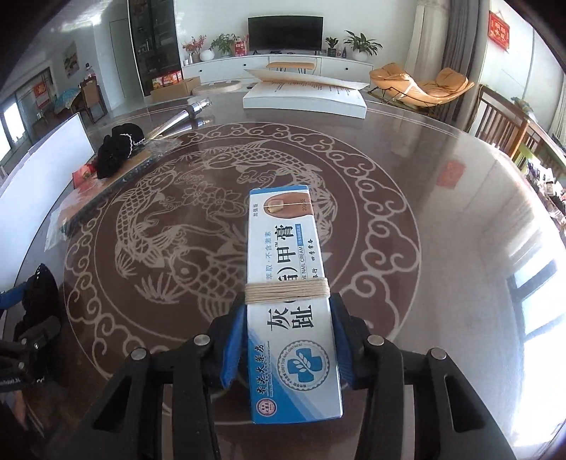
<question>Camera-to-point (347, 217) range?</question>
<answer>Point (347, 217) sits about 17.0 cm away.</answer>
<question>Now find how far the silver bottle located at (184, 117) is from the big white book located at (304, 99).</question>
<answer>They're about 20.0 cm apart.</answer>
<question>Point (347, 108) and point (149, 190): distance?</question>
<answer>Roughly 30.9 cm in a straight line.</answer>
<question>Range to the silver bottle located at (184, 117)?</question>
<answer>I'd estimate 28.9 cm.</answer>
<question>What is the depth value of the big white book located at (304, 99)?</question>
<answer>29.5 cm.</answer>
<question>what's the gap in depth from point (359, 345) to point (149, 190)</question>
<answer>12.5 cm farther.</answer>
<question>Find the distance between point (409, 271) and the camera.</question>
<answer>Around 14.2 cm.</answer>
